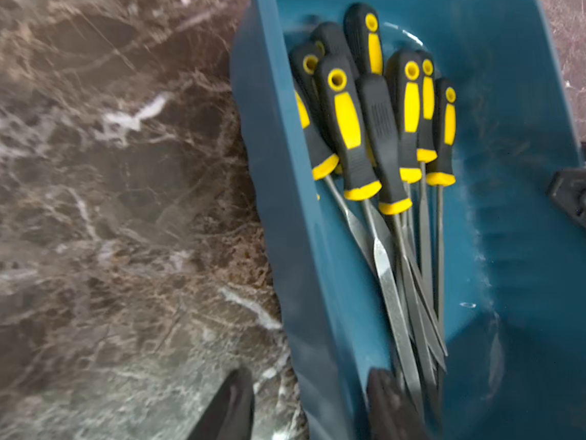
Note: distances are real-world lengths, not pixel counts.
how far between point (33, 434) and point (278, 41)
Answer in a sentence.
The 3D distance between point (33, 434) and point (278, 41) comes to 0.135 m.
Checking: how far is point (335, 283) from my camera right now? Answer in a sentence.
The range from the camera to point (335, 283) is 0.090 m.
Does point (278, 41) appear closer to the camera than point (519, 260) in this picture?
yes
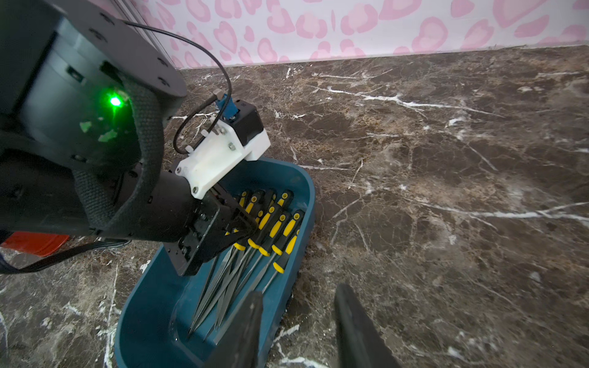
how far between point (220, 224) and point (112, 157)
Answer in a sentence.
The 3D distance between point (220, 224) and point (112, 157) comes to 0.086 m.
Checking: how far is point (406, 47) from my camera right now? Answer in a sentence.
The range from the camera to point (406, 47) is 0.437 m.
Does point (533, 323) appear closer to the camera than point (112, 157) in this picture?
no
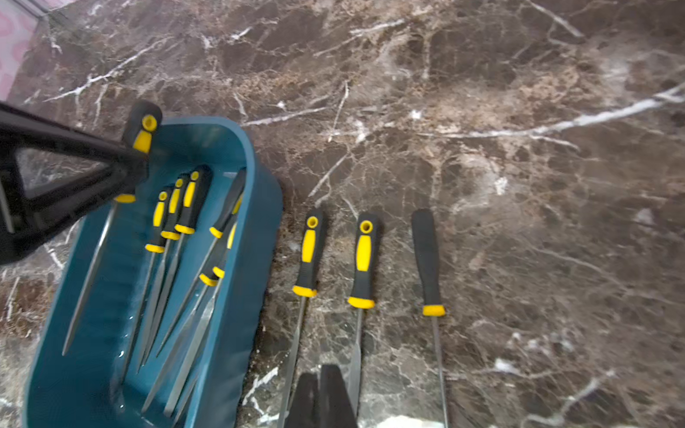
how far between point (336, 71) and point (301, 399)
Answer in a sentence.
The 3D distance between point (336, 71) and point (301, 399) comes to 0.253 m.
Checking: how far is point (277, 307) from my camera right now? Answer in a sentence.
The range from the camera to point (277, 307) is 0.223 m.
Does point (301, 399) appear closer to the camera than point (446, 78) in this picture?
yes
